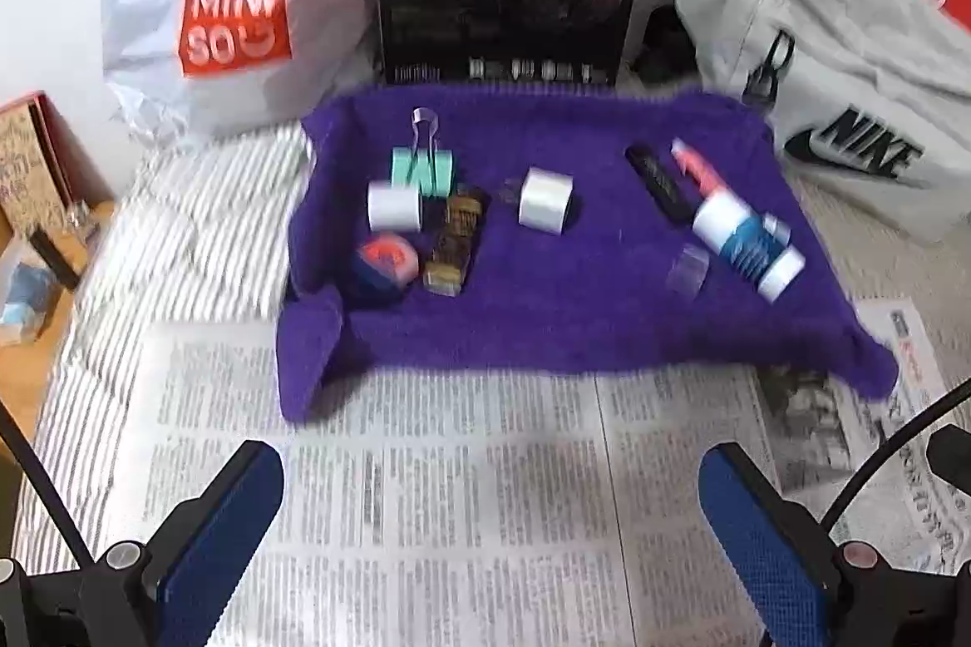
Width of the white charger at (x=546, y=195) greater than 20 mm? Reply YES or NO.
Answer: YES
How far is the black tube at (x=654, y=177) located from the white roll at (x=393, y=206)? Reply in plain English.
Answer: The segment joining the black tube at (x=654, y=177) and the white roll at (x=393, y=206) has a length of 185 mm.
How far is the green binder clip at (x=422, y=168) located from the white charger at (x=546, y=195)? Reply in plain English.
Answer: As the crow flies, the green binder clip at (x=422, y=168) to the white charger at (x=546, y=195) is 87 mm.
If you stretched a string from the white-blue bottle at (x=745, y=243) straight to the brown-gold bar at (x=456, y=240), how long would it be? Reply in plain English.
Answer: The estimated distance from the brown-gold bar at (x=456, y=240) to the white-blue bottle at (x=745, y=243) is 180 mm.
